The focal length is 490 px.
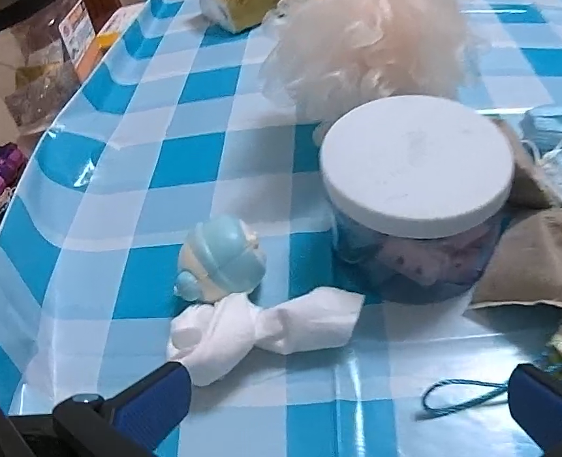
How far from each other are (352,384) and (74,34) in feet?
1.277

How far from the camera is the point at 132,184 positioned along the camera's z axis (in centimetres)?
36.3

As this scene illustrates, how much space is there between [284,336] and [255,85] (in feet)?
0.873

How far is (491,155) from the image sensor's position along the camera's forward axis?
0.222m

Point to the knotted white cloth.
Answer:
(258, 326)

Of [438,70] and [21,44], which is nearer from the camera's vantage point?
[438,70]

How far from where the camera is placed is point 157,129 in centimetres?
40.7

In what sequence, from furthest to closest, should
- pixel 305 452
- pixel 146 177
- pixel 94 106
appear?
pixel 94 106 > pixel 146 177 > pixel 305 452

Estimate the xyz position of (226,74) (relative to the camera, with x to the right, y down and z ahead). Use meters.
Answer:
(-0.055, -0.147, 0.450)

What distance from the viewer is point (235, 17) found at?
19.31 inches

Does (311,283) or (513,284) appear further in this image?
(311,283)

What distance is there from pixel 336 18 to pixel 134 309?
0.682 feet

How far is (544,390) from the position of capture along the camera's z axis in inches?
4.01

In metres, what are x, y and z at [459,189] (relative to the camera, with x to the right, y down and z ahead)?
(0.081, -0.018, 0.210)

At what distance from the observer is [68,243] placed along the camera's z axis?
32.8 centimetres

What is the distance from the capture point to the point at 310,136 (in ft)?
1.186

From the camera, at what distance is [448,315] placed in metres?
0.245

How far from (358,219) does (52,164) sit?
0.858 feet
